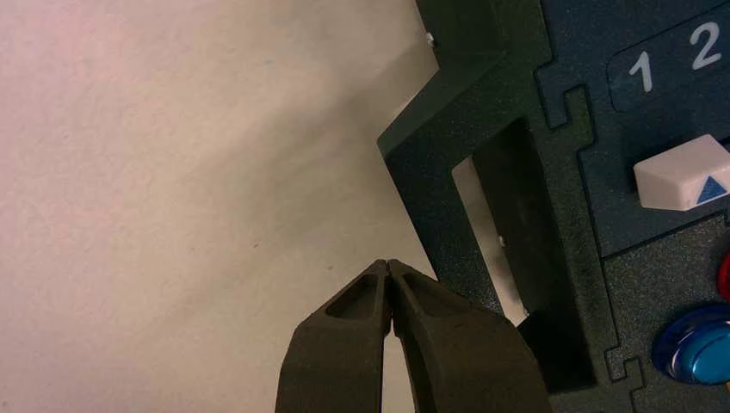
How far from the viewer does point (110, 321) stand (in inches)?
8.14

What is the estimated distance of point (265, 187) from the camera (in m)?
0.182

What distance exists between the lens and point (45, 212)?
18.0 cm

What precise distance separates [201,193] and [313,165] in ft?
0.185

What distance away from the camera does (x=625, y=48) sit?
94 mm

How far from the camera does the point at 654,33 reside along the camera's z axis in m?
0.093

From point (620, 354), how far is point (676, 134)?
0.256 ft

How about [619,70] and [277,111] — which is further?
[277,111]

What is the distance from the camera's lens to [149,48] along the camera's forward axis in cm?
15.6

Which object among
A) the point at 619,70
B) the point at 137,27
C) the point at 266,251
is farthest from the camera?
the point at 266,251

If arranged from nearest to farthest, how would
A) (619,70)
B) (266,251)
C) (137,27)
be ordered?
(619,70) → (137,27) → (266,251)

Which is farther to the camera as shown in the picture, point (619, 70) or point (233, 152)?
point (233, 152)

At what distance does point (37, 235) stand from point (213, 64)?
12.6 centimetres

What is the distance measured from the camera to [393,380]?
0.762 ft

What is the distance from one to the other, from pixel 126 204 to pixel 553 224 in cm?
18.7

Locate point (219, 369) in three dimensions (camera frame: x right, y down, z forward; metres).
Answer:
(-0.088, 0.098, 0.227)

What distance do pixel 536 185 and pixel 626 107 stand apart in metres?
0.030

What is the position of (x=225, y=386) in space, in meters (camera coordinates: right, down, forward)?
(-0.087, 0.112, 0.234)

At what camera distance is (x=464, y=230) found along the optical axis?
115 millimetres

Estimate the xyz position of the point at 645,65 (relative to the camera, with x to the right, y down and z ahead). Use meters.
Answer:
(0.073, -0.037, 0.096)

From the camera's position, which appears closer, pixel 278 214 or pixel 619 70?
pixel 619 70

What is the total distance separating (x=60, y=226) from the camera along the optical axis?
18.3 cm

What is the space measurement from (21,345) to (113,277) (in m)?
0.076
